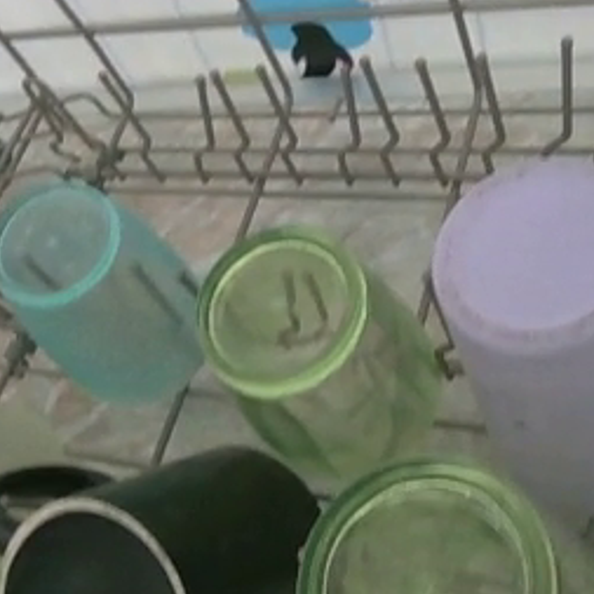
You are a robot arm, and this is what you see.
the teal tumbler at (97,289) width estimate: 6.8 centimetres
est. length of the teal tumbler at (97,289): 11.0 centimetres
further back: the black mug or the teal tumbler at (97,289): The teal tumbler
